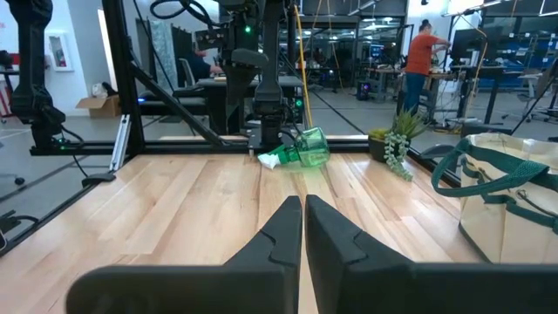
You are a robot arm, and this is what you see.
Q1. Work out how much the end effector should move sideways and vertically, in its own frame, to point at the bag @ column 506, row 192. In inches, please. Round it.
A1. Move 9 in to the right and 3 in down.

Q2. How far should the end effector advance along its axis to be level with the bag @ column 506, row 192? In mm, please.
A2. Roughly 167 mm ahead of the tips.

